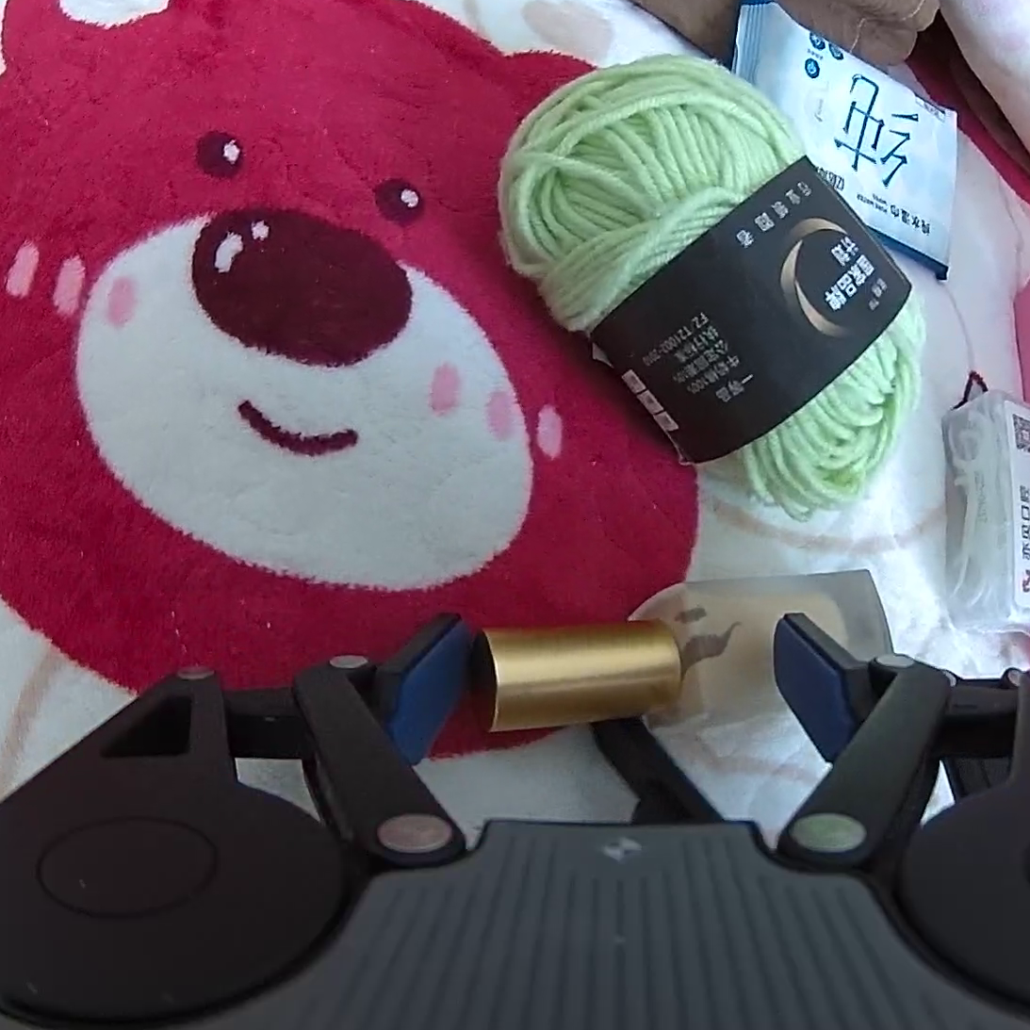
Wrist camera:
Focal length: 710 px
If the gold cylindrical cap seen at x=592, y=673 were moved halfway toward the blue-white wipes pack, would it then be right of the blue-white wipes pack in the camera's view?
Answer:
no
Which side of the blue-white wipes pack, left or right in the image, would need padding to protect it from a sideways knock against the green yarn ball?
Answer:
left
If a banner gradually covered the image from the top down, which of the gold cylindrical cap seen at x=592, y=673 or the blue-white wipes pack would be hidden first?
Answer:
the blue-white wipes pack
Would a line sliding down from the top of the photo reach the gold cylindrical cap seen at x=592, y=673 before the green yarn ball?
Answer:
no
